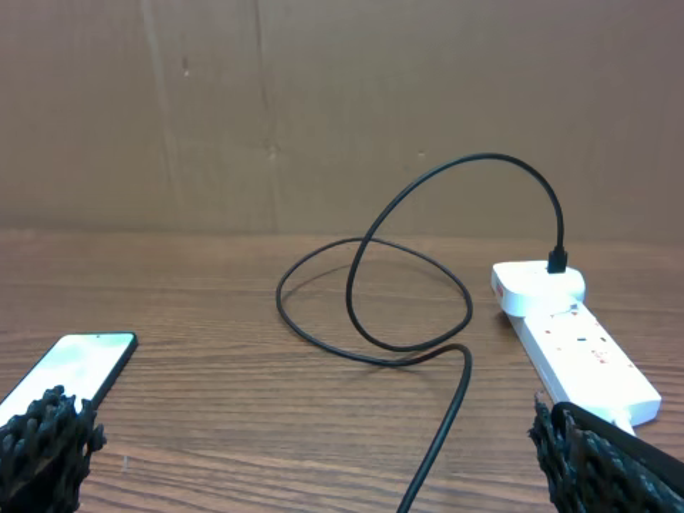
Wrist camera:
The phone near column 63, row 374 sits 37 cm from the camera.
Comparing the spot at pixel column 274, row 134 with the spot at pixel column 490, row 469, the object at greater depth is the spot at pixel column 274, row 134.
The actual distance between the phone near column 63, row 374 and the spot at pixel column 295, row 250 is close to 30 cm.
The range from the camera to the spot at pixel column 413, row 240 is 61 cm.
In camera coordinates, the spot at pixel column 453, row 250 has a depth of 58 cm.
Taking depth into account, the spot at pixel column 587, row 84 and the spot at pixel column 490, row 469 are 43 cm apart.
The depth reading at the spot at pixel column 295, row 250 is 59 cm.
